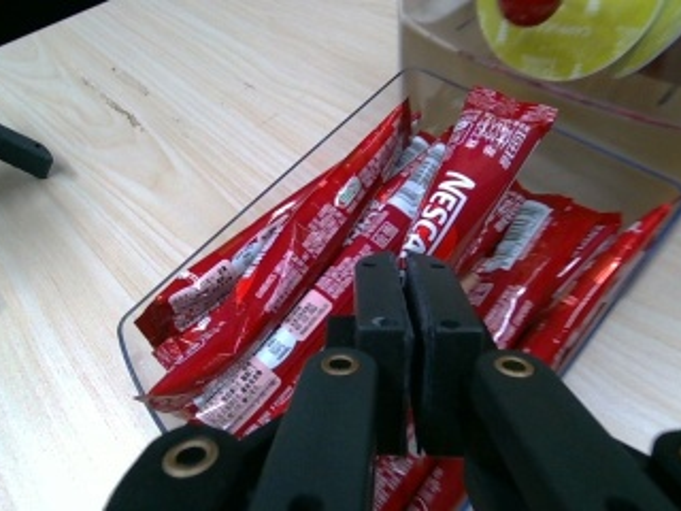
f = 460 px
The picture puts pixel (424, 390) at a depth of 8 centimeters.
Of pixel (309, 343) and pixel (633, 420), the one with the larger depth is pixel (633, 420).
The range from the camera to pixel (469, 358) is 7 centimeters.
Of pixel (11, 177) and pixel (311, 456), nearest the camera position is pixel (311, 456).
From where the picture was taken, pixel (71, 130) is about 34 centimeters away.
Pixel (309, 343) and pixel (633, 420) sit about 14 centimeters from each other.
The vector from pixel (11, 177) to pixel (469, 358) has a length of 35 centimeters.
